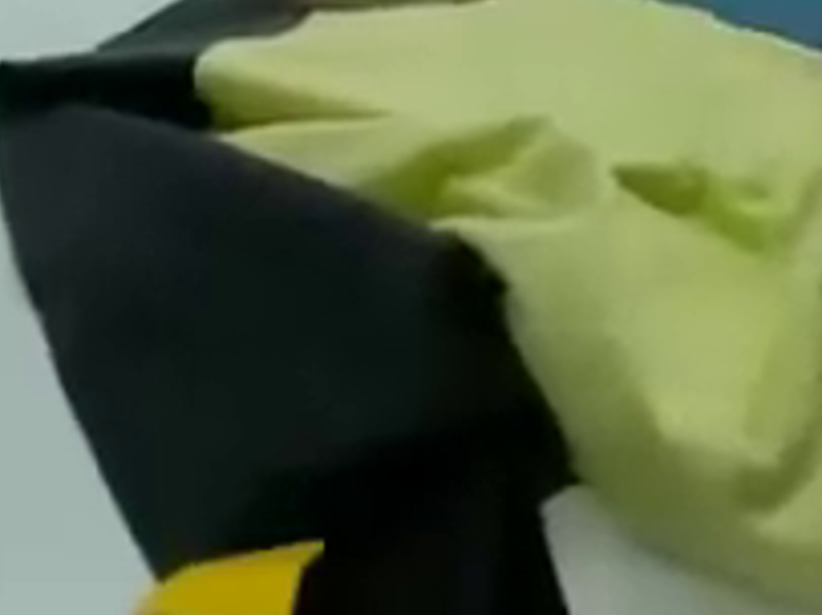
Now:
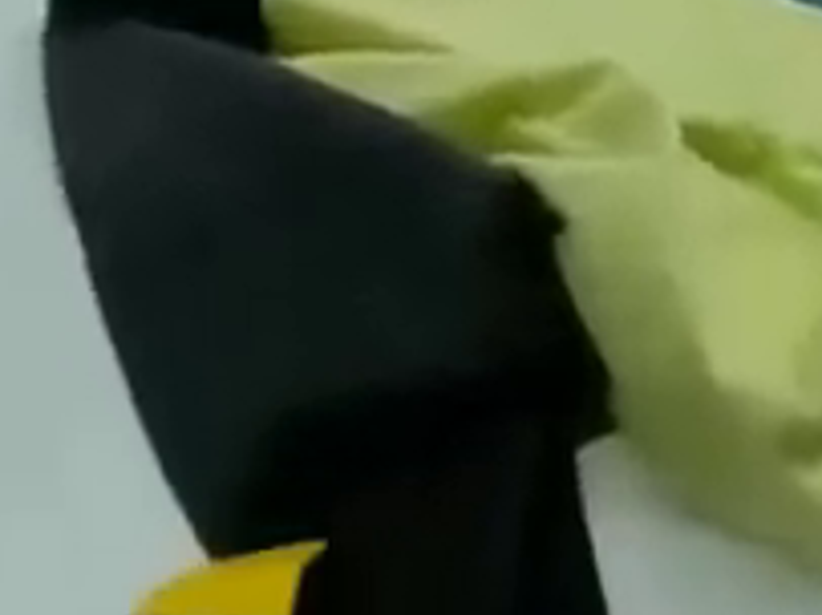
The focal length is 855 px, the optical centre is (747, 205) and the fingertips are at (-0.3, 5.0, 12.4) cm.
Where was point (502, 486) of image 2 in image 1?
[469, 537]
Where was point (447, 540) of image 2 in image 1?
[419, 597]
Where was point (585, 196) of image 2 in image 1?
[524, 260]
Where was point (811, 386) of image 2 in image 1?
[760, 433]
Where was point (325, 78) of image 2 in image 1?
[264, 152]
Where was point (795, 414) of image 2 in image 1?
[746, 463]
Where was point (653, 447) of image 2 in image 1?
[614, 494]
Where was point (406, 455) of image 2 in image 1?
[373, 517]
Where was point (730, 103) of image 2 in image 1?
[666, 143]
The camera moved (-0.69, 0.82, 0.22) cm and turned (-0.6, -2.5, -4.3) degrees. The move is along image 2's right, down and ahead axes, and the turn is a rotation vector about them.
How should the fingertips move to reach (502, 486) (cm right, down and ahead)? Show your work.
Same point in image 1: (469, 537)
Lens distortion: too large to triangulate
Depth by eye ≈ 16.7 cm
Right of the camera ≈ -5.1 cm
Down from the camera ≈ 5.9 cm
From the fingertips = (right, down, depth) - fingertips = (-5.1, 5.9, 16.7) - (-0.3, 5.0, 12.4) = (-4.8, 0.9, 4.3) cm
Between the fingers? no
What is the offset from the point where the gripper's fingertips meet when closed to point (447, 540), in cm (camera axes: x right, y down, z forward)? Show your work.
Same point in image 1: (419, 597)
Lens distortion: too large to triangulate
Depth by eye ≈ 15.7 cm
Right of the camera ≈ -6.1 cm
Down from the camera ≈ 6.8 cm
From the fingertips = (right, down, depth) - fingertips = (-6.1, 6.8, 15.7) - (-0.3, 5.0, 12.4) = (-5.8, 1.8, 3.3) cm
Between the fingers? no
